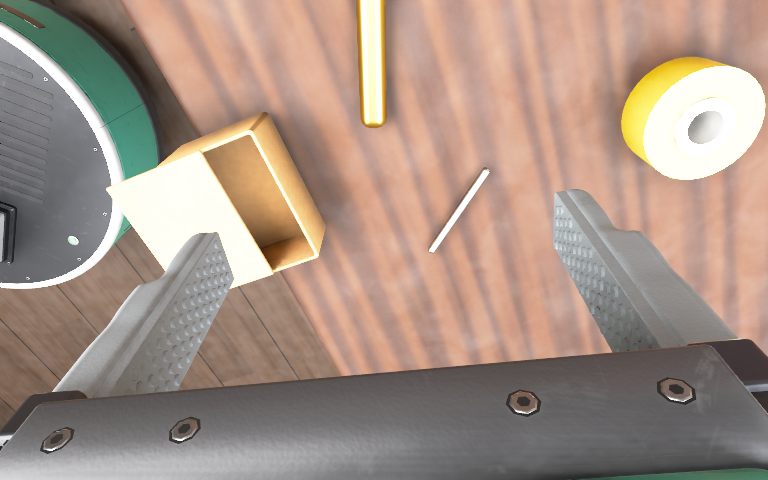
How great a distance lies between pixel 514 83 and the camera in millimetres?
363

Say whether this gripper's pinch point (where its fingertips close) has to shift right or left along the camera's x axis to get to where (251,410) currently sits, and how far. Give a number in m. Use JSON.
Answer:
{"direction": "left", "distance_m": 0.021}

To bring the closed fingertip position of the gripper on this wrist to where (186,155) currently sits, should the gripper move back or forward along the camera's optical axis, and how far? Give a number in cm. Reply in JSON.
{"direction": "forward", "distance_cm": 17.5}

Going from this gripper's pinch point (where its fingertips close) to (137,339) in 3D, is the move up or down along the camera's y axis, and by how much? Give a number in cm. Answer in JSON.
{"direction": "down", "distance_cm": 2.5}

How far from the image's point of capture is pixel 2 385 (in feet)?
5.17

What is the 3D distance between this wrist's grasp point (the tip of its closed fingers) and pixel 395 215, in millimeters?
254

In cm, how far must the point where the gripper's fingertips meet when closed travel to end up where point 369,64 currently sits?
21.6

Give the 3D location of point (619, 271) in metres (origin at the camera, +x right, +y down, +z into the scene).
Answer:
(0.055, 0.007, 0.114)

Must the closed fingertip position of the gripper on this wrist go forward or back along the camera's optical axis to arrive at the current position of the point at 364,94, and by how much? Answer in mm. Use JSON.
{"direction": "forward", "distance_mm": 189}

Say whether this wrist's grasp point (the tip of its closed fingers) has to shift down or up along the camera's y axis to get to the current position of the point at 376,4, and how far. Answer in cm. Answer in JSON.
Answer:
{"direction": "up", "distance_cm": 15.6}

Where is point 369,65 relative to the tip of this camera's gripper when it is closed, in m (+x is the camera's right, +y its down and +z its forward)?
(-0.011, -0.122, 0.178)

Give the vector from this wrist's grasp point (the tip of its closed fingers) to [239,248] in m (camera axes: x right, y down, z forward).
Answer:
(-0.112, 0.007, 0.210)

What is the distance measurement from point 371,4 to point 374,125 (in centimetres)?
8.2

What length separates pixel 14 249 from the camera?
1.00 meters

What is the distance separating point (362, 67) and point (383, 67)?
0.01m

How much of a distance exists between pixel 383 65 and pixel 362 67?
15 millimetres

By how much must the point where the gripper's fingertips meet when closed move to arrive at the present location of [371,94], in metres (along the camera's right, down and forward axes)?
(-0.009, -0.104, 0.188)

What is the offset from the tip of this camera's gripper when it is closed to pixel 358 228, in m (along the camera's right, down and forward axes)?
(-0.023, -0.009, 0.260)

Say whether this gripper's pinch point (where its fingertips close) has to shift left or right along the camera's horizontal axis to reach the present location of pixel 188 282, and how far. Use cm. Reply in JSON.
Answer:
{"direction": "left", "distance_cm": 5.7}

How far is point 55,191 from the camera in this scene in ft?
3.08
